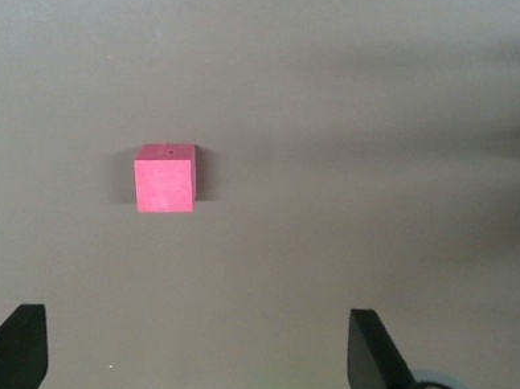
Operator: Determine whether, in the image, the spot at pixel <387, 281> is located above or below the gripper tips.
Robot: above
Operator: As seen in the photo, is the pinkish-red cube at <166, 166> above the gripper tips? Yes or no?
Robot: yes
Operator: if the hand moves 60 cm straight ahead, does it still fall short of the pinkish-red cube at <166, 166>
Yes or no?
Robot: no
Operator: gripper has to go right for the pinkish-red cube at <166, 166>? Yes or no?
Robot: no
